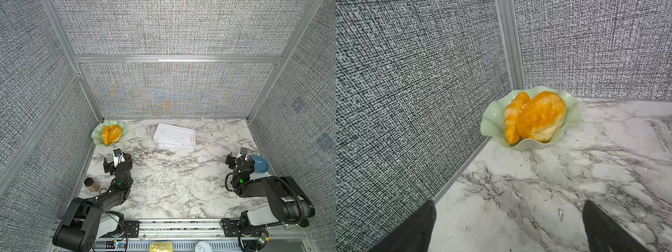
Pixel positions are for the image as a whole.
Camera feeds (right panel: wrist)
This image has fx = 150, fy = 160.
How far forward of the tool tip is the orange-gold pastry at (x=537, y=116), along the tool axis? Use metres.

0.183

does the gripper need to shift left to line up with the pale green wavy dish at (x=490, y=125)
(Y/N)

Y

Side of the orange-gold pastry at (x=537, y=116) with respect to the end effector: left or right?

right

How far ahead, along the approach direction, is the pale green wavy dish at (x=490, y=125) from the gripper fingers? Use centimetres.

23.9

